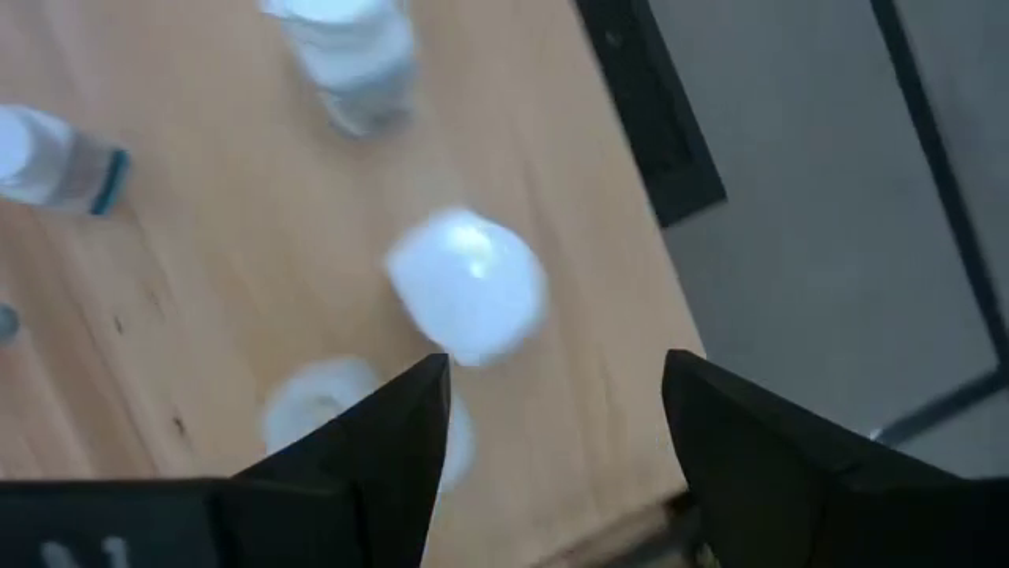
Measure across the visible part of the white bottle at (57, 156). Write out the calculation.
Physical size ≈ 4.5 cm
Opposite edges: (46, 205), (66, 124)
Size in pixels = √((66 − 46)² + (205 − 124)²) = 83 px
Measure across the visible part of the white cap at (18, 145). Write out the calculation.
Physical size ≈ 3.3 cm
Opposite edges: (18, 112), (18, 180)
Size in pixels = 180 − 112 = 68 px
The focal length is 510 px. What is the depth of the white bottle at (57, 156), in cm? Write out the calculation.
Distance from the camera = focal length × physical size ÷ size in pixels = 510 × 4.5 ÷ 83 = 27.7 cm
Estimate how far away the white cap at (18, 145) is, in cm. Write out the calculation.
Distance from the camera = focal length × physical size ÷ size in pixels = 510 × 3.3 ÷ 68 = 24.8 cm
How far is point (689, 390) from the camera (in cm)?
9.2
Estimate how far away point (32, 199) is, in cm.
27.1
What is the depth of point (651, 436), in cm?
24.7
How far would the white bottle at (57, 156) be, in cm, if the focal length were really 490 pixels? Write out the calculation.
Distance from the camera = focal length × physical size ÷ size in pixels = 490 × 4.5 ÷ 83 = 26.6 cm
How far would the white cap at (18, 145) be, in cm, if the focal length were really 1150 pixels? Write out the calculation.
Distance from the camera = focal length × physical size ÷ size in pixels = 1150 × 3.3 ÷ 68 = 55.8 cm
